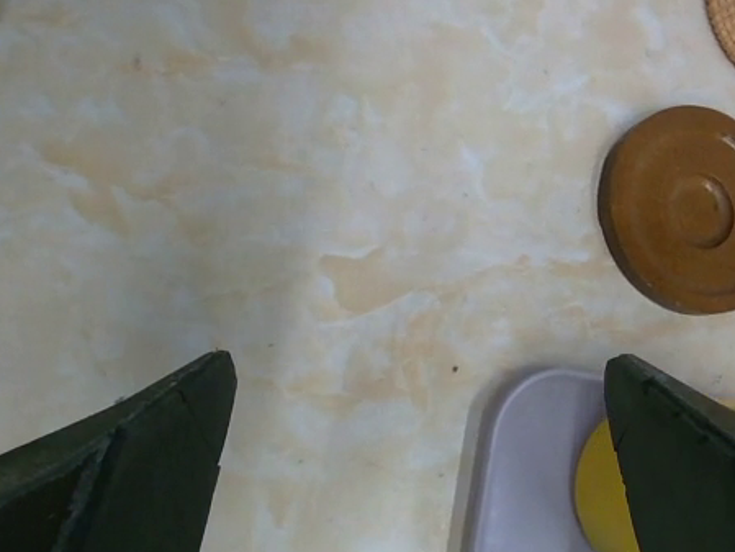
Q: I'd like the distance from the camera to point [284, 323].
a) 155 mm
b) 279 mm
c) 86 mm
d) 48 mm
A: b) 279 mm
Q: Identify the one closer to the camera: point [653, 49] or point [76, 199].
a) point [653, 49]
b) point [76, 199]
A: b) point [76, 199]
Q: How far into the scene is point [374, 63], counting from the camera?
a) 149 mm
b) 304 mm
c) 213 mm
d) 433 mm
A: b) 304 mm
